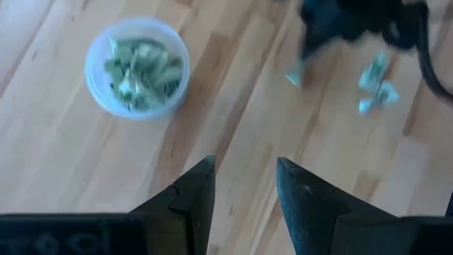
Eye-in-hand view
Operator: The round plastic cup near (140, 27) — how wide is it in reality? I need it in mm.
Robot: My estimate is 108 millimeters.
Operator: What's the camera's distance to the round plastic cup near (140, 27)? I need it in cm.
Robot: It's 24.1 centimeters away.
